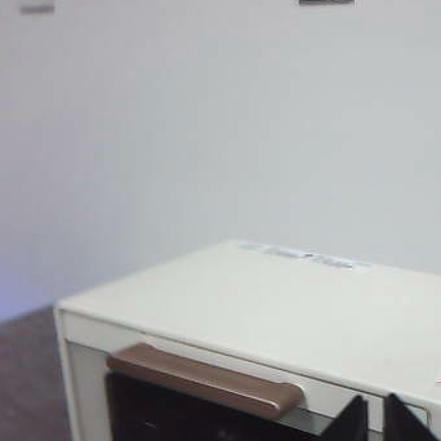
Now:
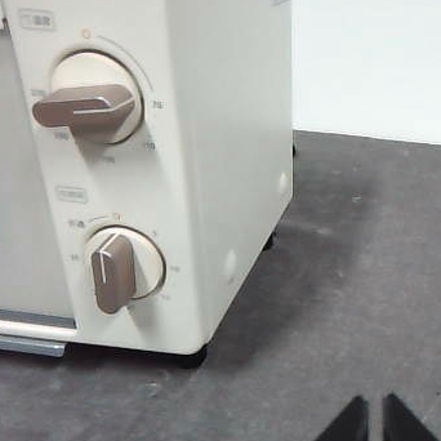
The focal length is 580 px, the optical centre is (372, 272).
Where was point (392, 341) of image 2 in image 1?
out of view
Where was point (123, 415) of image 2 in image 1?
out of view
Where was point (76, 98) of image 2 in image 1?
out of view
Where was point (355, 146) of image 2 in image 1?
out of view
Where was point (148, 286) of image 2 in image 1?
out of view
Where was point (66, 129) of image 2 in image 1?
out of view
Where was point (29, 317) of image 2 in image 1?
out of view
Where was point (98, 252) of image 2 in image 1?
out of view
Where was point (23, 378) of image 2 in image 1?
out of view
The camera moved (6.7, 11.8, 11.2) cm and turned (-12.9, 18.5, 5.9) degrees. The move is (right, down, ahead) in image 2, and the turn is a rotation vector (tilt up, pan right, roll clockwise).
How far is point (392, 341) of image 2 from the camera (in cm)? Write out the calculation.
In image 1: out of view, so can't triangulate
Estimated depth ≈ 36.4 cm
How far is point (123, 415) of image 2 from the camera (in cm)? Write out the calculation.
In image 1: out of view, so can't triangulate
Estimated depth ≈ 29.3 cm
